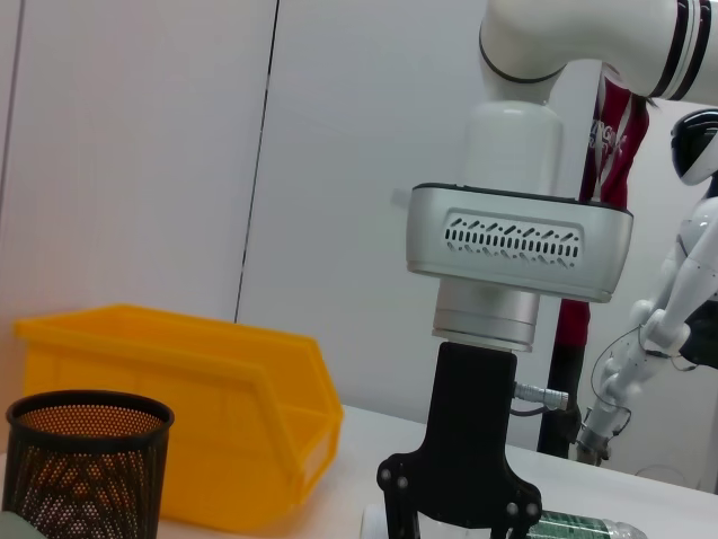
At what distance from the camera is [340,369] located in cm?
85.8

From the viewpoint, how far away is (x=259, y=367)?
0.444 m

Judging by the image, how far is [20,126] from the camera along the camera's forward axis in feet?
1.660

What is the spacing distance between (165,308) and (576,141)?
499mm

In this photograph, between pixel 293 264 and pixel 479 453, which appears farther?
pixel 293 264

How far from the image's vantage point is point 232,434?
0.450 meters

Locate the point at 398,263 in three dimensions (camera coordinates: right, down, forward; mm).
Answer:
(48, -8, 841)

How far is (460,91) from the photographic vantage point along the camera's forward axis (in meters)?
0.821

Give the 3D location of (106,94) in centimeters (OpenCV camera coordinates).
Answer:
(-21.5, -15.0, 58.9)

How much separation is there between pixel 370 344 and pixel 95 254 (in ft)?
1.181

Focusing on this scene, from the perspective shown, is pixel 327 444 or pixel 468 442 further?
pixel 327 444

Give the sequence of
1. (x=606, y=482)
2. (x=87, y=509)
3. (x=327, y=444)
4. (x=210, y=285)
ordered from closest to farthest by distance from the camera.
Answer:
1. (x=87, y=509)
2. (x=327, y=444)
3. (x=606, y=482)
4. (x=210, y=285)

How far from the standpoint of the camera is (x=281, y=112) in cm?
86.9

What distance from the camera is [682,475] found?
232.0 centimetres

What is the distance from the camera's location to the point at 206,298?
0.821m

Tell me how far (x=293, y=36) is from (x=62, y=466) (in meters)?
0.666

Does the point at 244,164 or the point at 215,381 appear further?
the point at 244,164

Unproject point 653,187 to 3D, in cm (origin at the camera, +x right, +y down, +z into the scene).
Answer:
(100.5, -28.0, 238.3)

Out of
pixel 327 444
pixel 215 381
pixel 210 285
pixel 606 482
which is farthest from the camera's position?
pixel 210 285

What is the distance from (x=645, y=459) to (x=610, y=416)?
0.582 metres

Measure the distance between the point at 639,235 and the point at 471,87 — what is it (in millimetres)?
1792

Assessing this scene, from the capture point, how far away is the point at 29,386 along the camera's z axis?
0.480 metres

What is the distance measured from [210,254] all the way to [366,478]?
0.342 m
